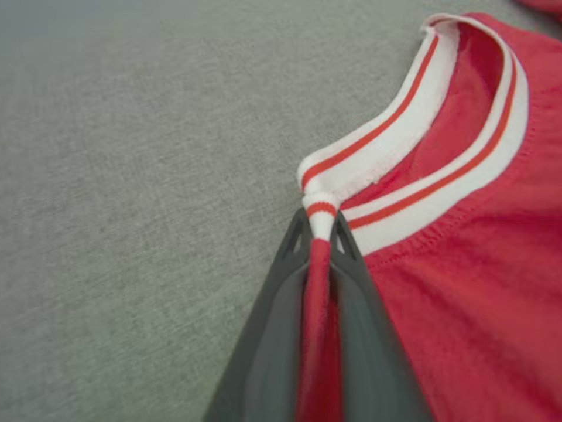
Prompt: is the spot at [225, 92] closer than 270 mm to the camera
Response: Yes.

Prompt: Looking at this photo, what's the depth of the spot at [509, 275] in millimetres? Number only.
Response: 90

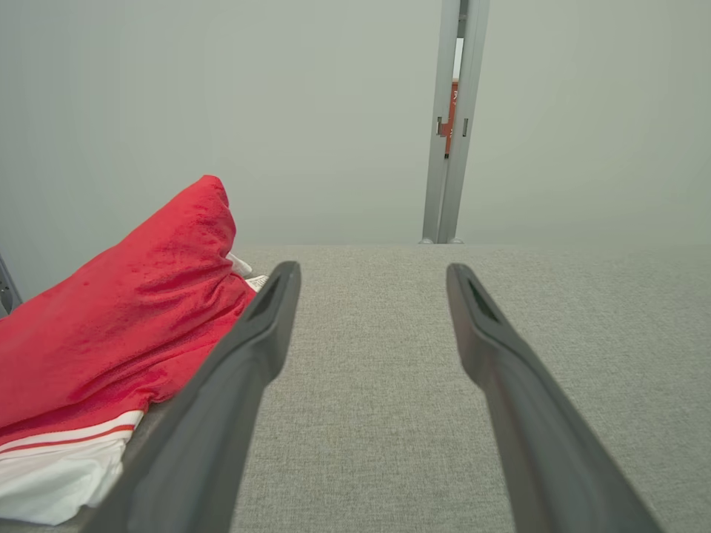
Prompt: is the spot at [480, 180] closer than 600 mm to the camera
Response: No.

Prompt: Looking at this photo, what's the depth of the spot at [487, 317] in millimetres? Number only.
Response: 84

